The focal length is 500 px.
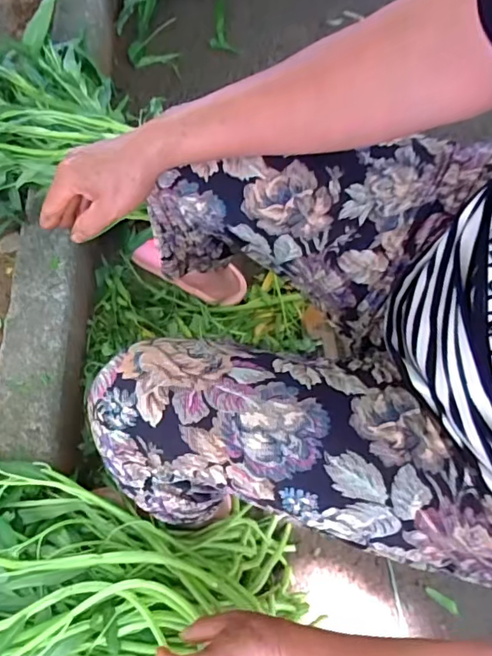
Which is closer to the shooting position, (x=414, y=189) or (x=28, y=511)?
(x=414, y=189)

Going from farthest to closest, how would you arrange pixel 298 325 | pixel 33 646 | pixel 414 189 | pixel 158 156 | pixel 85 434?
pixel 298 325 > pixel 85 434 > pixel 33 646 > pixel 414 189 > pixel 158 156

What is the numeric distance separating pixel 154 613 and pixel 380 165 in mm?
499

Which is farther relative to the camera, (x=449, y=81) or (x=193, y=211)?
(x=193, y=211)

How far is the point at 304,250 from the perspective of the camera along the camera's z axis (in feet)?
1.48

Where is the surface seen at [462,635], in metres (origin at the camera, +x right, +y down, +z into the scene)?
(0.278, 0.404, 0.711)

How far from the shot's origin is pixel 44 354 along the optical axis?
0.66 meters

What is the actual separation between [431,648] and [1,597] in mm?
421

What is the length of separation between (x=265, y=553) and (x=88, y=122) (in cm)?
64.8

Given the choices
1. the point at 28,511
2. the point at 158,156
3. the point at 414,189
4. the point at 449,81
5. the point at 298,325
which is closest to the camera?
the point at 449,81

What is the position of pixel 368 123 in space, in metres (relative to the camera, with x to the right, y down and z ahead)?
(0.082, -0.142, 0.355)

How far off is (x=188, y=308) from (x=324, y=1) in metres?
0.78

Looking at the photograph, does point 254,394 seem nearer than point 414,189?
Yes

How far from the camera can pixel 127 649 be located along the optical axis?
51.8 cm

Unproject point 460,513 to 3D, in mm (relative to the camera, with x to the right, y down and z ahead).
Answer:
(140, 124, 360)

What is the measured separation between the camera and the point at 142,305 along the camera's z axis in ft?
2.63

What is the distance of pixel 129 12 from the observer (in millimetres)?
955

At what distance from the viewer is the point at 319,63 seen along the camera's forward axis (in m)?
0.34

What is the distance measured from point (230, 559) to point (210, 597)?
0.09 m

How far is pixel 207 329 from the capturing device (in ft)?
2.63

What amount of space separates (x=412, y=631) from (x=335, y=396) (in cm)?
50.9

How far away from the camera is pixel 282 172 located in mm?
407

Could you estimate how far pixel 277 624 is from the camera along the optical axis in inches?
17.25
